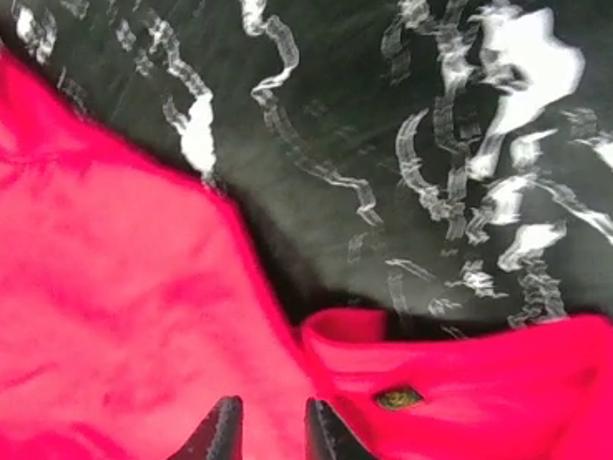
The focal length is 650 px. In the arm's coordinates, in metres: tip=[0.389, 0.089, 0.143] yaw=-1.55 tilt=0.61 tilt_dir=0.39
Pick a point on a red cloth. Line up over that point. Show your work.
Red cloth: pixel (52, 299)
Where the gripper would land: (350, 282)
Gap right in the picture ≈ -0.134 m
Gap up in the picture ≈ -0.013 m
Picture right, in the arm's axes = (cos(yaw), sin(yaw)) = (cos(-1.55), sin(-1.55)) = (0.021, -1.000)
Picture up, in the arm's axes = (-sin(yaw), cos(yaw)) = (1.000, 0.021)
Move = gap right × picture right + gap up × picture up = -0.134 × (0.021, -1.000) + (-0.013) × (1.000, 0.021) = (-0.016, 0.134) m
Target = tip + move = (0.389, 0.089) + (-0.016, 0.134) = (0.373, 0.223) m
Distance to move = √((-0.016)² + 0.134²) = 0.135 m
Lined up to begin with (within 0.02 m)? 0.135 ≥ 0.02, so no
